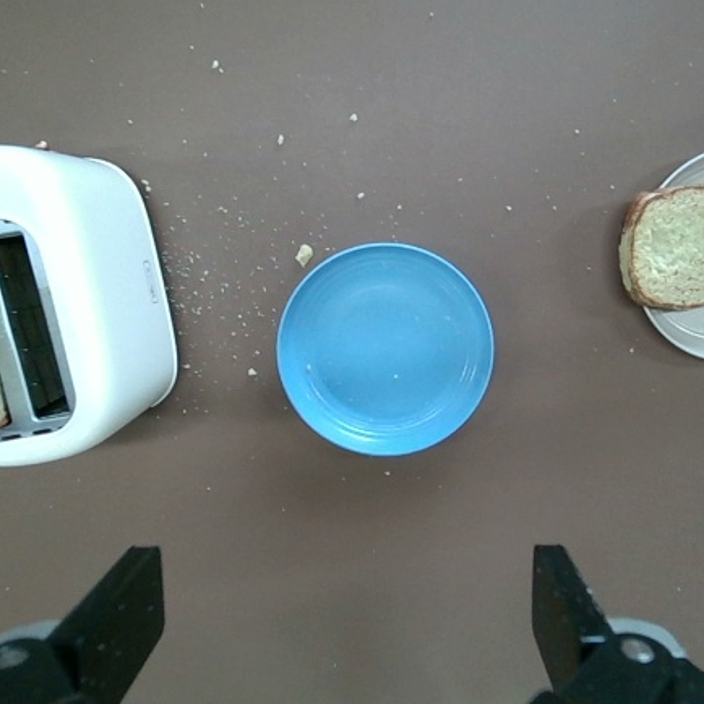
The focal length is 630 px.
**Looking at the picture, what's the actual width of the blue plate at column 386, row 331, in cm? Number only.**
19.7

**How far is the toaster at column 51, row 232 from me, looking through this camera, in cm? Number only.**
41.7

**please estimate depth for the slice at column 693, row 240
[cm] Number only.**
55.2

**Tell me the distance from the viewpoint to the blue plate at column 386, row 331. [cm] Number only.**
59.2

